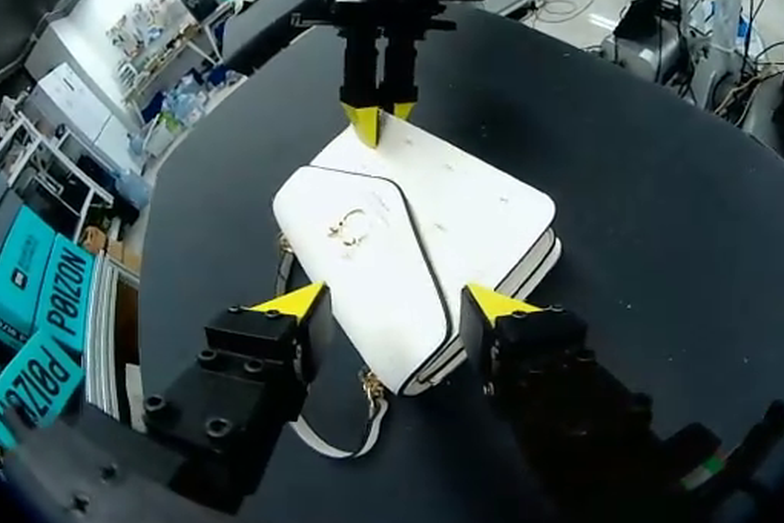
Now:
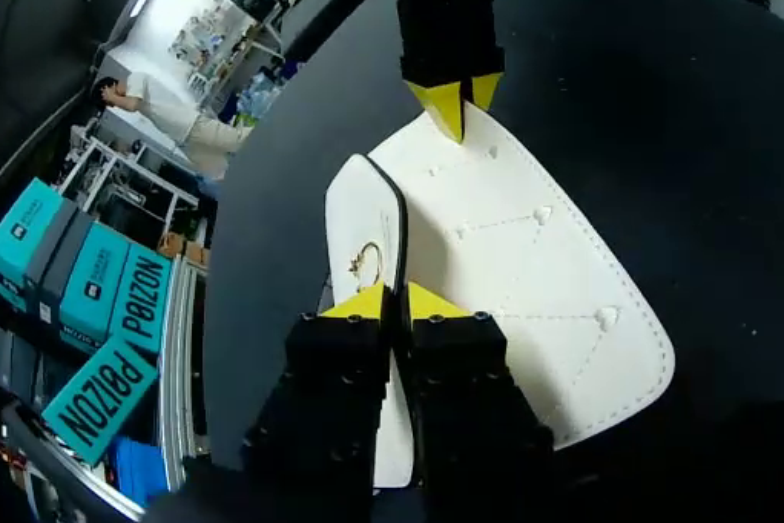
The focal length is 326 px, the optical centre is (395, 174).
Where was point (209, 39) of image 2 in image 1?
[147, 30]
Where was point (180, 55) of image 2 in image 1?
[116, 42]
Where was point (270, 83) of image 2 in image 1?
[198, 87]
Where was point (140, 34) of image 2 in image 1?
[84, 11]
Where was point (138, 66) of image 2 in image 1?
[75, 45]
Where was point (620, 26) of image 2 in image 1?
[540, 89]
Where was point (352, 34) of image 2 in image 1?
[299, 56]
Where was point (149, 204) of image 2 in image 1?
[66, 195]
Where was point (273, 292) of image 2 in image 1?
[217, 288]
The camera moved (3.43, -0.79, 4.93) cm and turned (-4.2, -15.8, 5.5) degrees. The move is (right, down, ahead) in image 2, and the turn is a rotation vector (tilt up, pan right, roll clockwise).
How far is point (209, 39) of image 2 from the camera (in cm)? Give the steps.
Match in image 1: (147, 30)
Lens distortion: too large to triangulate
Depth by eye: about 380.8 cm
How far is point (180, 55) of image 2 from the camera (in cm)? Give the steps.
Match in image 1: (116, 42)
Lens distortion: too large to triangulate
Depth by eye: about 378.2 cm
